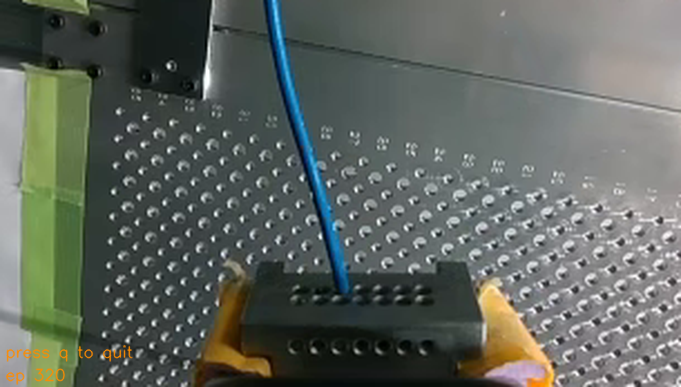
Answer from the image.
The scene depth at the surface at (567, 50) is 428 mm.
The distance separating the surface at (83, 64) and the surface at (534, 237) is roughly 340 mm.
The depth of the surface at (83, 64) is 485 mm.
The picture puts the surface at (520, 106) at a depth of 441 mm.
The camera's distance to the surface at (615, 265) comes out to 455 mm.
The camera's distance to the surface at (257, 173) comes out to 483 mm.
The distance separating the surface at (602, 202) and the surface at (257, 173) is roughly 237 mm.
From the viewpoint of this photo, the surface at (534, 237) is 461 mm away.
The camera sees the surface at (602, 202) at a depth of 447 mm.
